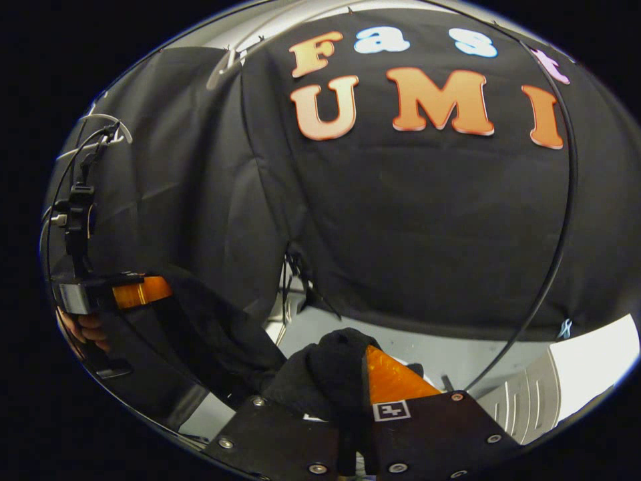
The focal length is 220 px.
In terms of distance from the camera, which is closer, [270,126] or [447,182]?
[447,182]

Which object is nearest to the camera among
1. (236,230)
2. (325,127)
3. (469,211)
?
(469,211)

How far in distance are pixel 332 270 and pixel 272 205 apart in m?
0.448

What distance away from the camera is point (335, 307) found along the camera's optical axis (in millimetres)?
1081

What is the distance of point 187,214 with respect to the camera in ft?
2.668

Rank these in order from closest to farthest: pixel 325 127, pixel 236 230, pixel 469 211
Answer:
pixel 469 211 → pixel 325 127 → pixel 236 230

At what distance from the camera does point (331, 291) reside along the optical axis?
1055 millimetres

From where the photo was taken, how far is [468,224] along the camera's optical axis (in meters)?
0.601

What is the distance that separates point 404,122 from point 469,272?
2.184ft

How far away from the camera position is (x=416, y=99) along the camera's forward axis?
521mm

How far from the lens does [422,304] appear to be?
0.821m

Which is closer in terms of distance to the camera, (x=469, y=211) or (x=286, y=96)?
(x=469, y=211)

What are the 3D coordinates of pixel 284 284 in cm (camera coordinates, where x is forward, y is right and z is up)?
(104.2, -18.6, -25.0)

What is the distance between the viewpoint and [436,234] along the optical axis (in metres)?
0.678

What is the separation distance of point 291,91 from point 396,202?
0.763m

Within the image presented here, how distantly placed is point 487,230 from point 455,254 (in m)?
0.162

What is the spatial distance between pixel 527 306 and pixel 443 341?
449 mm

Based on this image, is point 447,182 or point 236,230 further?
point 236,230

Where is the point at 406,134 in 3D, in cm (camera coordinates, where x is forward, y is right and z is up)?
(59.4, 27.5, 40.9)

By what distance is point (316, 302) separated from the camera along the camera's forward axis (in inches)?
44.89

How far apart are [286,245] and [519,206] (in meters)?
1.013

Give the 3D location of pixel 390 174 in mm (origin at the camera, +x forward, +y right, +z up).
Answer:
(683, 239, 266)

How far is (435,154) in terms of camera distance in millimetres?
574
